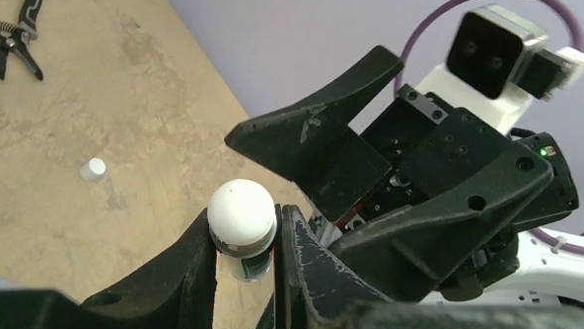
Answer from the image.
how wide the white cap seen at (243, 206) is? 0.018 m
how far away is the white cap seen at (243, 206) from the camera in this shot 0.109 m
